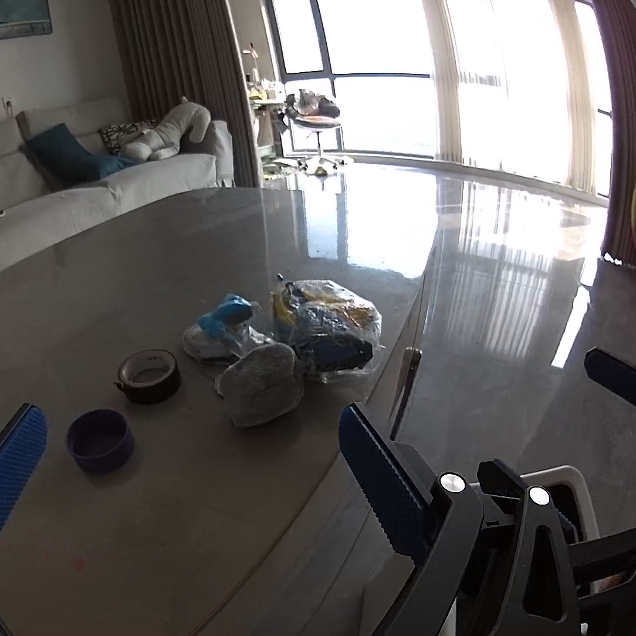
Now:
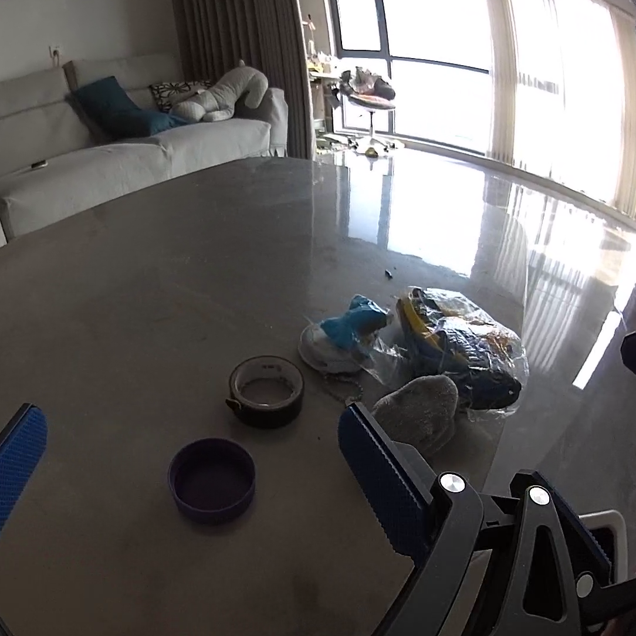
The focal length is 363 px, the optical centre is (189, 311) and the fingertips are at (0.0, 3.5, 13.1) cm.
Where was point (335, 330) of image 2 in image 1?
[205, 323]
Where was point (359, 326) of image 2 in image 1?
[224, 318]
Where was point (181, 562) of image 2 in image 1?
[75, 500]
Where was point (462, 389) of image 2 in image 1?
[302, 354]
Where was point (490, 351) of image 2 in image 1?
[336, 320]
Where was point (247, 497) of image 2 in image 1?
[121, 448]
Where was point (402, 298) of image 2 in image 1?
[276, 293]
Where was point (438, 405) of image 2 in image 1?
[270, 365]
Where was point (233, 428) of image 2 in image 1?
[124, 405]
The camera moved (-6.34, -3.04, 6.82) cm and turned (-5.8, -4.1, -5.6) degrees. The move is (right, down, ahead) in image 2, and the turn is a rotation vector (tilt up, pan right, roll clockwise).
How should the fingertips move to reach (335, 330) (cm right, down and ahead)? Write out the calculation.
In image 1: (205, 323)
Lens distortion: too large to triangulate
Depth by eye ≈ 23.4 cm
Right of the camera ≈ 10.0 cm
Down from the camera ≈ 1.3 cm
From the fingertips = (right, down, depth) - fingertips = (10.0, 1.3, 23.4) - (0.0, 3.5, 13.1) = (10.0, -2.2, 10.3) cm
Is that point where the fingertips would close? no
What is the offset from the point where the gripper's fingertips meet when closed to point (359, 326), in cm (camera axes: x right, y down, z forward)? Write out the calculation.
In image 1: (224, 318)
Lens distortion: too large to triangulate
Depth by eye ≈ 22.7 cm
Right of the camera ≈ 11.5 cm
Down from the camera ≈ 1.0 cm
From the fingertips = (right, down, depth) - fingertips = (11.5, 1.0, 22.7) - (0.0, 3.5, 13.1) = (11.5, -2.5, 9.6) cm
Is that point where the fingertips would close? no
